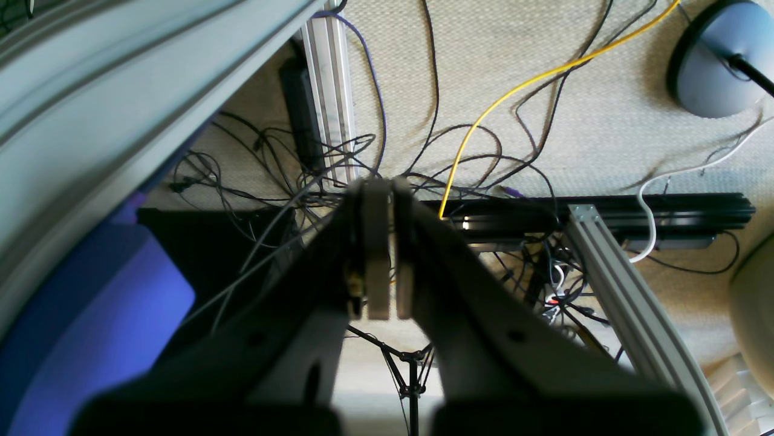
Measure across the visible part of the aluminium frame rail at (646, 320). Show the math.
Real size ≈ 8.4 cm
Edges: (618, 338), (664, 310)
Size in pixels = √((664 - 618)² + (338 - 310)²) = 54 px
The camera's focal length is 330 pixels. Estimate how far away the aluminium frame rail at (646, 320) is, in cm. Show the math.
Depth = focal length · real size / size in pixels = 330 · 8.4 / 54 = 51.3 cm
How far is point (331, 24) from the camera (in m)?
0.51
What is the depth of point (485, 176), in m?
0.73
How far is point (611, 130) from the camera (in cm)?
63.8
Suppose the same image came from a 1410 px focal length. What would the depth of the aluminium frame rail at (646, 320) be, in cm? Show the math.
Depth = focal length · real size / size in pixels = 1410 · 8.4 / 54 = 219.3 cm
